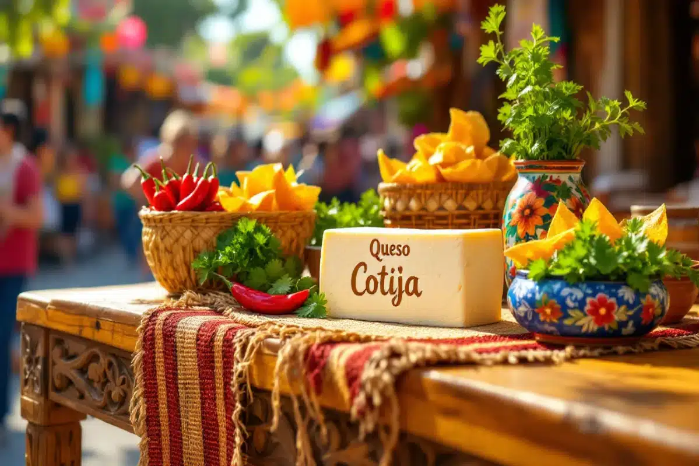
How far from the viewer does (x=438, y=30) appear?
7364 millimetres

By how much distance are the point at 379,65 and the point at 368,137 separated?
4909 mm

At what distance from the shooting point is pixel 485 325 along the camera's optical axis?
1550 mm

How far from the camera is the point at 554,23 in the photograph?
655 cm

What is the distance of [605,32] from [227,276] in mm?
5677

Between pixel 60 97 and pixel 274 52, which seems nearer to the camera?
pixel 274 52

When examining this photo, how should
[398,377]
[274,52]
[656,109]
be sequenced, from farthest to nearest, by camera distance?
[274,52] > [656,109] > [398,377]

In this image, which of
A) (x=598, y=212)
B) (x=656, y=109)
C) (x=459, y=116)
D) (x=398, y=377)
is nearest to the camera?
(x=398, y=377)

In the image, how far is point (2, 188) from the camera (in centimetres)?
447

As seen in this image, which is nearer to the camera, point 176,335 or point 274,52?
point 176,335

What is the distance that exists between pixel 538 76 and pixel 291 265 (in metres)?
0.68

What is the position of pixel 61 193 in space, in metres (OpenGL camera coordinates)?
(-4.19, 0.58, -12.34)

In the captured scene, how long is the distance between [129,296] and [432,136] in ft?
2.65

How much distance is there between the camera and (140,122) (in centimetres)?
1946

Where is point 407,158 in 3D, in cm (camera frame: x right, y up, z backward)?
(62, 79, -906)

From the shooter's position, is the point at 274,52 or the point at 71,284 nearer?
the point at 71,284

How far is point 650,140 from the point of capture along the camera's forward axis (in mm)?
6175

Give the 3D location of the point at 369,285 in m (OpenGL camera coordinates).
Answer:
(0.04, -0.10, -1.63)

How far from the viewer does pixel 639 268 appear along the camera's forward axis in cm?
126

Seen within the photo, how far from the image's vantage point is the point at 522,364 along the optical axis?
1.20m

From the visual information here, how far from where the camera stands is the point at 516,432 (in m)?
1.00

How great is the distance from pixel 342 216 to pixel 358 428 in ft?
3.06

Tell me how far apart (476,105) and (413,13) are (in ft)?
3.17
